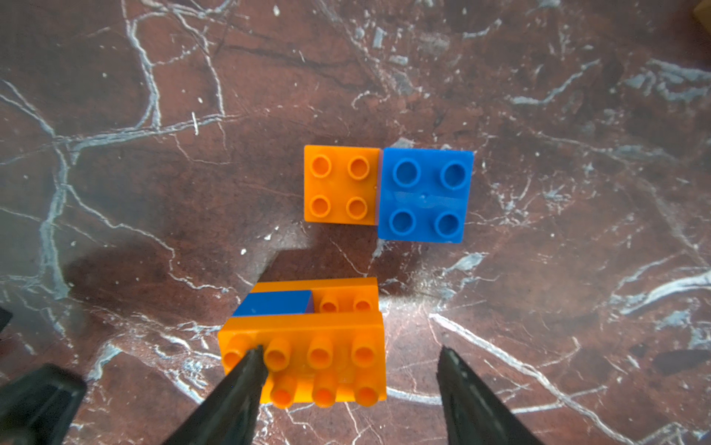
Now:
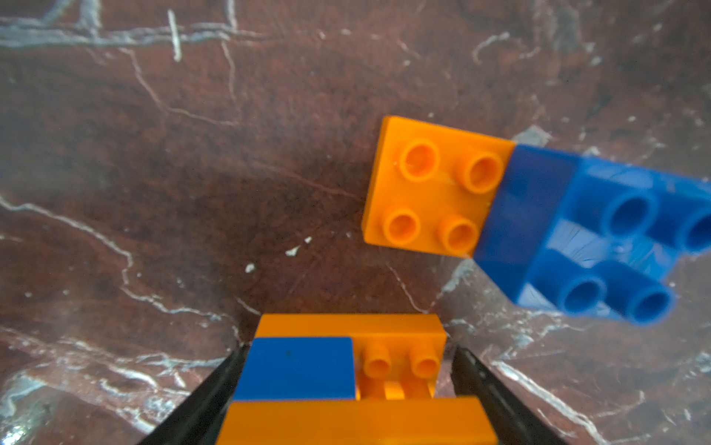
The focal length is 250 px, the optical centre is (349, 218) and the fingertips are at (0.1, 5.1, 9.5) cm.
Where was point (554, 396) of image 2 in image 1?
[494, 346]
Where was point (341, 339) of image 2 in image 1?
[303, 290]
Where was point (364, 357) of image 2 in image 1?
[320, 302]
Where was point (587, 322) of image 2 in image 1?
[494, 272]
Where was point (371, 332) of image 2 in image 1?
[324, 287]
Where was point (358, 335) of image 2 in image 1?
[315, 288]
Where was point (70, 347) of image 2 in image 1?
[138, 319]
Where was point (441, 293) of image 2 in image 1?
[373, 258]
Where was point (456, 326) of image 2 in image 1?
[391, 284]
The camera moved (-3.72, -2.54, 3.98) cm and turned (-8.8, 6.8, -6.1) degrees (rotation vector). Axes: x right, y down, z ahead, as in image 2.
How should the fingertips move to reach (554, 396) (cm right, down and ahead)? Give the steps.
In image 1: (494, 346)
Lens distortion: small
Corrected for the turn = (494, 346) rotated by (8.8, -6.8, 6.1) degrees = (439, 307)
Shift in x = 439 - 554 = -115 px
Pixels from centre = 439 - 349 = 90 px
Depth = (focal length * move right - pixels from centre * move ahead) / shift = (250 * (-3.72) - 90 * 3.98) / (-115) = (-930 - 358.2) / (-115) = -1288.2 / (-115) = 11.2 cm
Right of the camera ≈ 9.2 cm
Down from the camera ≈ 7.5 cm
Offset = (right, down, depth) - fingertips = (9.2, 7.5, 11.2) - (0.1, 5.1, 9.5) = (9.1, 2.4, 1.7) cm
If I closed now, would that point be between the fingertips? no
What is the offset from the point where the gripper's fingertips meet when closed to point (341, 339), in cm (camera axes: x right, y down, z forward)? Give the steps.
In image 1: (303, 290)
Lens distortion: small
Corrected for the turn = (303, 290) rotated by (8.8, -6.8, 6.1) degrees = (268, 245)
Shift in y = 245 - 339 = -94 px
Pixels from centre = 245 - 218 = 27 px
Depth = (focal length * move down - pixels from centre * move ahead) / shift = (250 * (-2.54) - 27 * 3.98) / (-94) = (-635 - 107.46) / (-94) = -742.46 / (-94) = 7.9 cm
Right of the camera ≈ -0.2 cm
Down from the camera ≈ 3.6 cm
Offset = (right, down, depth) - fingertips = (-0.2, 3.6, 7.9) - (0.1, 5.1, 9.5) = (-0.3, -1.5, -1.6) cm
If I closed now, would that point be between the fingertips? no
